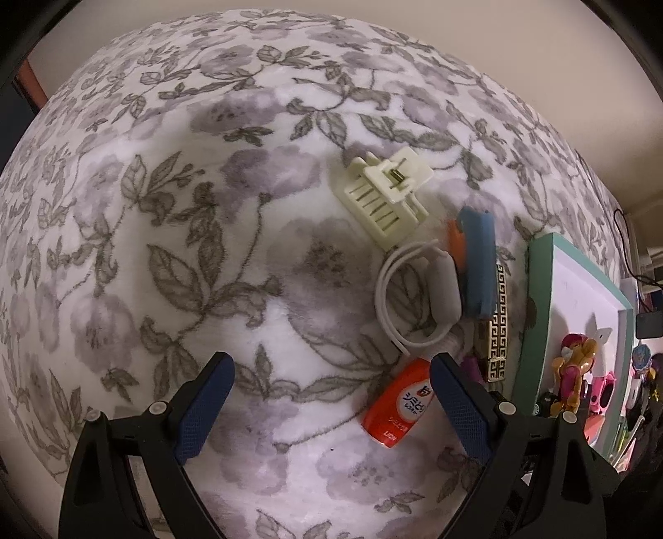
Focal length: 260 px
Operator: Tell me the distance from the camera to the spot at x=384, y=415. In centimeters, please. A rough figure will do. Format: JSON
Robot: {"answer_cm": 12}
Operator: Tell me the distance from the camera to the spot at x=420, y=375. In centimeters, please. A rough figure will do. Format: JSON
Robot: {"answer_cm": 12}
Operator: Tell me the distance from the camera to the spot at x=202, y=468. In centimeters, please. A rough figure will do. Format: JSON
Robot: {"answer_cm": 11}
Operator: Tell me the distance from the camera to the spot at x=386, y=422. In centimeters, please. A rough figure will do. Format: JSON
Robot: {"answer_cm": 11}
